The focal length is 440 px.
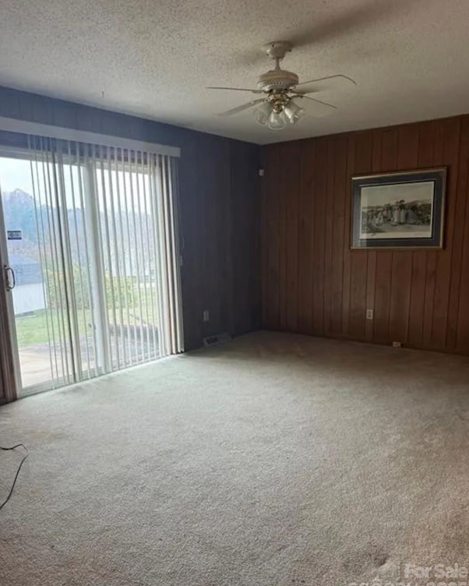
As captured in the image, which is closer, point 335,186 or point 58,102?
point 58,102

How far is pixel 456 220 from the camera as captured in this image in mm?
4305

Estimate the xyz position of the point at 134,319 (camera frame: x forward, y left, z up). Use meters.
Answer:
(4.24, 0.97, -0.26)

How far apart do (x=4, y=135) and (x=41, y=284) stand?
1133 mm

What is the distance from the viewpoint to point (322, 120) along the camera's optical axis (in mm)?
4293

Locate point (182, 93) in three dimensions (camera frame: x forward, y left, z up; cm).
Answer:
(343, 40, 156)

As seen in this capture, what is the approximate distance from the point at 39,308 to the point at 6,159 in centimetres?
116

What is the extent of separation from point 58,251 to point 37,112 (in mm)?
1078

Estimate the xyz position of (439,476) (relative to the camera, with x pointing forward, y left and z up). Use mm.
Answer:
(2232, -1053, -945)

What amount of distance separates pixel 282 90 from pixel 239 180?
9.24 ft

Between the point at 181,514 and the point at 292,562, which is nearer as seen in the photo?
the point at 292,562

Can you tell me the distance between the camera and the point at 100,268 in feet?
12.7

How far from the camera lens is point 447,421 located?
288 cm

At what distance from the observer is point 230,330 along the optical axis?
5410 mm

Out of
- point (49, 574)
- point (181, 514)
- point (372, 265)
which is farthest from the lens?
point (372, 265)

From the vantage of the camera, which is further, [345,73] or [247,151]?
[247,151]

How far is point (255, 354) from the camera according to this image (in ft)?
15.3

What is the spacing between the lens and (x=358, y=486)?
2.16 meters

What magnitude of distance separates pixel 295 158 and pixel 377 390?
9.94 ft

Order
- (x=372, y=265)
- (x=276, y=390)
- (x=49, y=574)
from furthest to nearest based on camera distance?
(x=372, y=265) > (x=276, y=390) > (x=49, y=574)

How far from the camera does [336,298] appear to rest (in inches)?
204

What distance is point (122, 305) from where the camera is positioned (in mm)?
4093

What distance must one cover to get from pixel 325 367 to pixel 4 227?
9.77 feet
